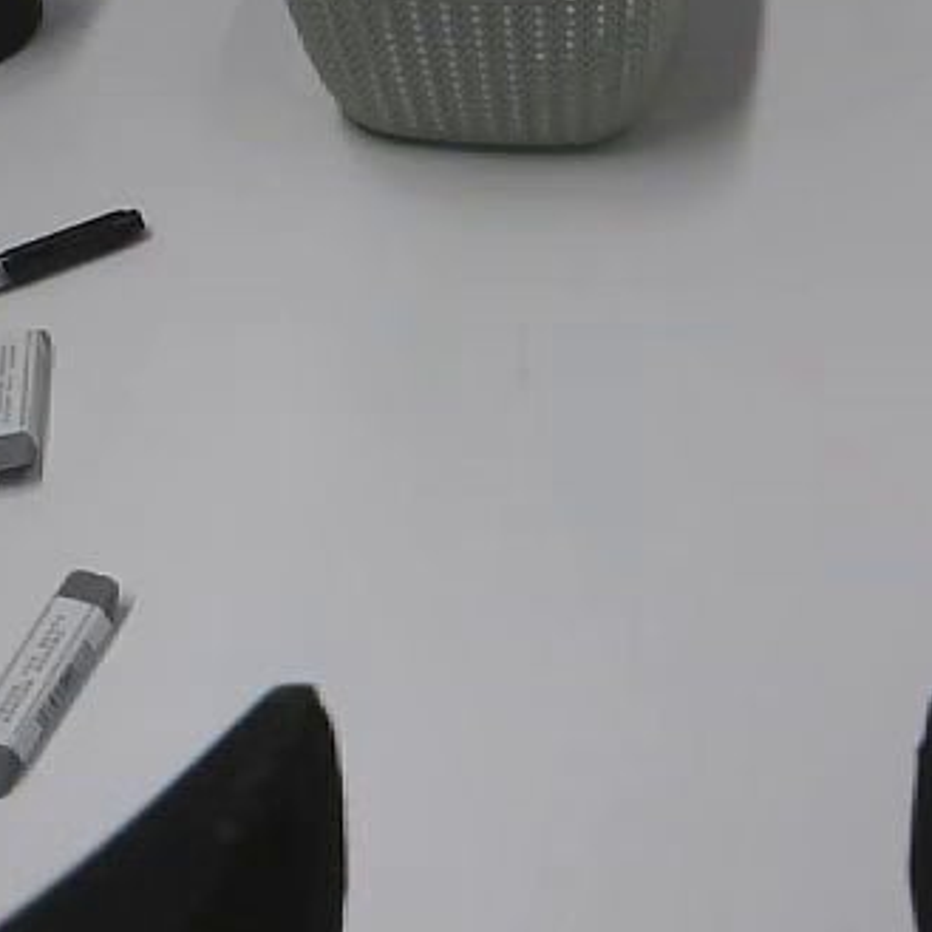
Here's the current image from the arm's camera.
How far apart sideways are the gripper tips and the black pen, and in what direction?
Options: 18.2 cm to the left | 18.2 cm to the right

18.2 cm to the left

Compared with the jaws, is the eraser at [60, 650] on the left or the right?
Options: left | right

left

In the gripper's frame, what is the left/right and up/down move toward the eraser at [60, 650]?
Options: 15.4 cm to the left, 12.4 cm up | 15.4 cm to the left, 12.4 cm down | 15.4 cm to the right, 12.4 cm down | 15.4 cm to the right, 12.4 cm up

15.4 cm to the left, 12.4 cm down

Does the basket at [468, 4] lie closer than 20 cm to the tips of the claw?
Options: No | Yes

No

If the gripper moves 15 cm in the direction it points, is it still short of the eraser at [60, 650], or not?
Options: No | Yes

Yes

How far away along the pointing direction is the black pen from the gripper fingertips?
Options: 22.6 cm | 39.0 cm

39.0 cm

